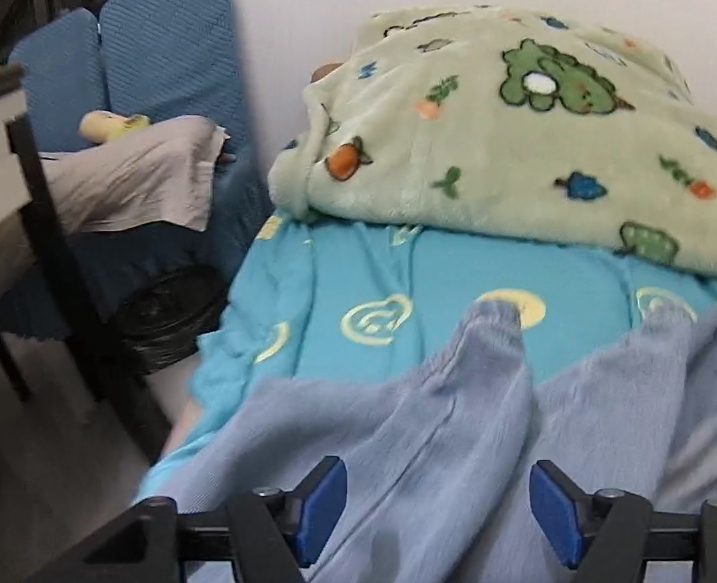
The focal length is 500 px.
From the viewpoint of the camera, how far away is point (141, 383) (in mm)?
788

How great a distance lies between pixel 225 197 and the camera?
0.886m

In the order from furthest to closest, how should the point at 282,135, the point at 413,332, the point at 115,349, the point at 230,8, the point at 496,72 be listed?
the point at 282,135 → the point at 230,8 → the point at 115,349 → the point at 496,72 → the point at 413,332

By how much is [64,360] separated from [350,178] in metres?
1.068

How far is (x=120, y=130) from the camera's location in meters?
0.956

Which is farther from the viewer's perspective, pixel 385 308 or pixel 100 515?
pixel 100 515

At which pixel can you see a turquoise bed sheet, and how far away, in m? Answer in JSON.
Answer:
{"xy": [441, 295], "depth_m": 0.474}

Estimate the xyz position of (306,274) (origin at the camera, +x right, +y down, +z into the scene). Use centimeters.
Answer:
(-5.6, -1.9, 53.4)

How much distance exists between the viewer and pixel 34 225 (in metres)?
0.573

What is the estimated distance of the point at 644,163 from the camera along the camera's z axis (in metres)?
0.517

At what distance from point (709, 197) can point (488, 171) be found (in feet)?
0.912

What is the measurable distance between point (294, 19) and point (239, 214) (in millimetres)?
486

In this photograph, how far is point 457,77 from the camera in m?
0.617

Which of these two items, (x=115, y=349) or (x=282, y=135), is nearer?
(x=115, y=349)

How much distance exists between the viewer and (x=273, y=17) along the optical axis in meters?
1.019

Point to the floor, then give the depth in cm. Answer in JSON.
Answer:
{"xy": [28, 463], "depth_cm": 89.0}

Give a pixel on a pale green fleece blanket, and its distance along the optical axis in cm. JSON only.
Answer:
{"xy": [561, 129], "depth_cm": 55.4}

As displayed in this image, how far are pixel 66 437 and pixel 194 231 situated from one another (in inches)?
22.42

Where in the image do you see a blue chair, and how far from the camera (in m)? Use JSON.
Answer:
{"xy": [160, 50], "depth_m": 0.984}

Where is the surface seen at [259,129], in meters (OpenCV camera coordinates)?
(-0.252, -0.400, 1.163)

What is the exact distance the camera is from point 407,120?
608 millimetres
